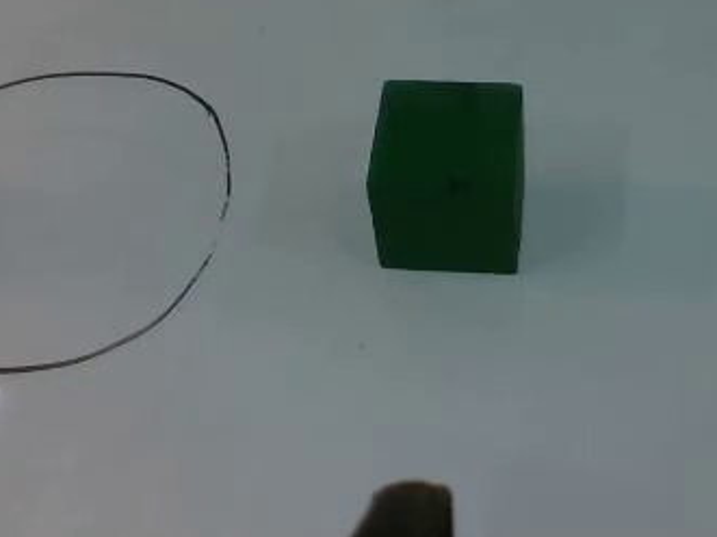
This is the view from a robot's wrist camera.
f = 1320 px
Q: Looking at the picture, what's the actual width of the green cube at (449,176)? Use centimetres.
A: About 5.1 cm across.
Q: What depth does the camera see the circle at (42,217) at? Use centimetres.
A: Its depth is about 49.2 cm.
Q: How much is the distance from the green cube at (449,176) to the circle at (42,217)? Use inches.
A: About 6.6 in apart.
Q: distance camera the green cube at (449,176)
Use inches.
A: 16.7 in.
